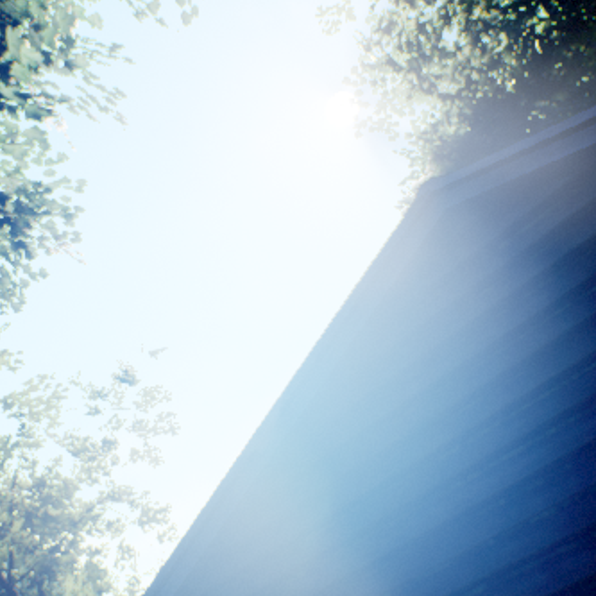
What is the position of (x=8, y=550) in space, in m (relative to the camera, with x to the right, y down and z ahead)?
(-11.72, 10.21, 21.53)

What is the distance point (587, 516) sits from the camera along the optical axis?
12.4 feet

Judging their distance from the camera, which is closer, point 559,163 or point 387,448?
point 559,163

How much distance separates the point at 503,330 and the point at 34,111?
52.7 ft

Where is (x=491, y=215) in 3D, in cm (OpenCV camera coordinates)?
(150, -63, 471)

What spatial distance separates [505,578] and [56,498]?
22.4 m

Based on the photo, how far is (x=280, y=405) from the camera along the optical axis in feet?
15.1

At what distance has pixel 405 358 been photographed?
4781mm

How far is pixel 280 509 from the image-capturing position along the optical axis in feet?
16.6

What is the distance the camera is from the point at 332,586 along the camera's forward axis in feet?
15.0

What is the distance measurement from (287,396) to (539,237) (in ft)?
7.38

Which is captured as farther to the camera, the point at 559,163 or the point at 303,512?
the point at 303,512

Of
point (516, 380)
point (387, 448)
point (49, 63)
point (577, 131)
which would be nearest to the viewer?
point (577, 131)

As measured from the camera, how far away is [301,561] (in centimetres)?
479

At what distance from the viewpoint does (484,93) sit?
66.0 ft

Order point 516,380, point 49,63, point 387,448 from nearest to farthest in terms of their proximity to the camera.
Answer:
1. point 516,380
2. point 387,448
3. point 49,63

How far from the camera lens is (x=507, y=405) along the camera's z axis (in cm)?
424

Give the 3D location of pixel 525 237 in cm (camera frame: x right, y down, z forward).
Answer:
(169, -44, 452)

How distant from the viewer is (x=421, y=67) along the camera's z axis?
2064 cm

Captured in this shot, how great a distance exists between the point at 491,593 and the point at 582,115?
324 centimetres

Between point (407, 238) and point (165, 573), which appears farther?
point (165, 573)

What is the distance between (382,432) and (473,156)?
14.9 metres

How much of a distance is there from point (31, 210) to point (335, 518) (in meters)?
22.3
